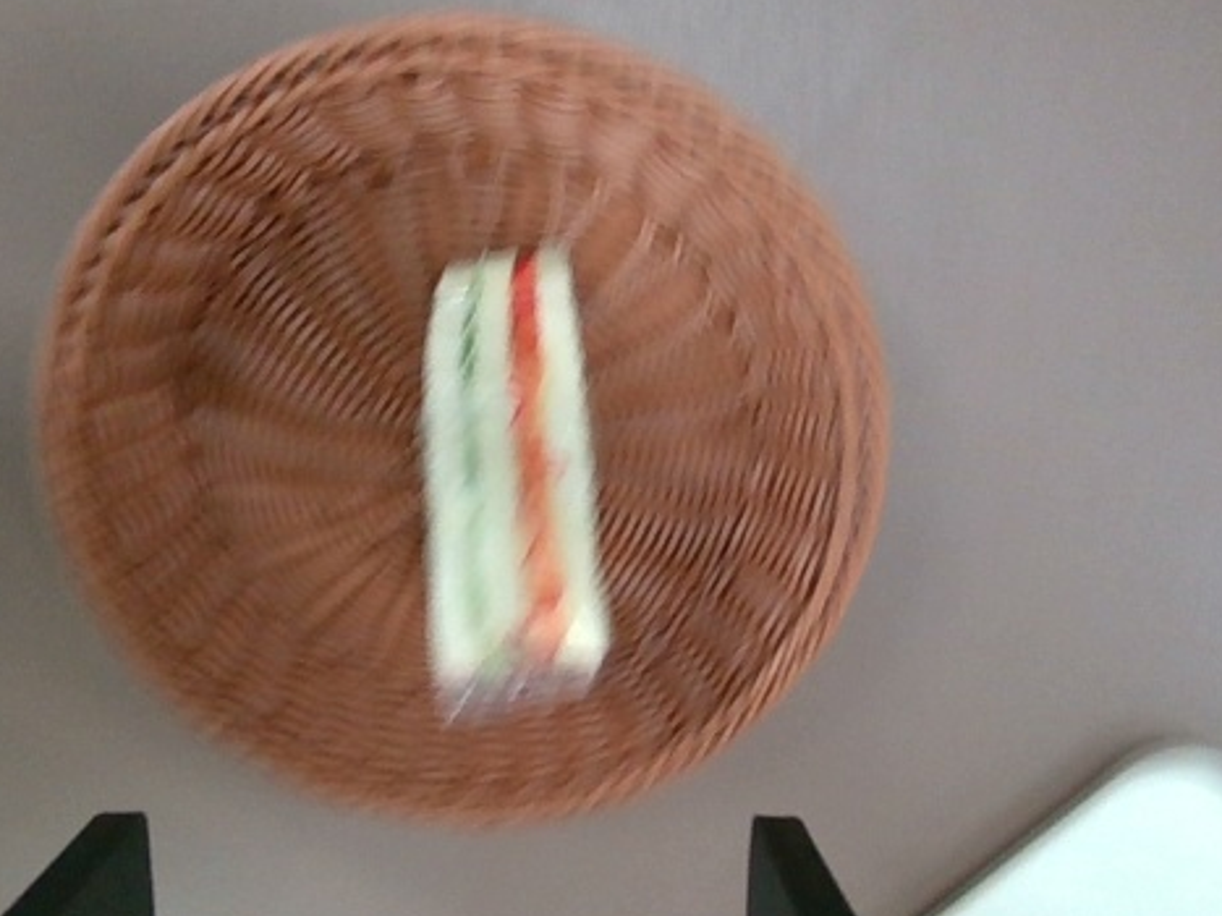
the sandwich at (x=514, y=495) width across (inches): 2.1
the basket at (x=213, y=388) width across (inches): 11.3
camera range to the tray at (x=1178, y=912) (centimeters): 47.7
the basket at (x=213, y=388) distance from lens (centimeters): 38.8
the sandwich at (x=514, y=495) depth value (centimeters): 31.1
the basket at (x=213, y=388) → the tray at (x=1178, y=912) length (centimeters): 49.7
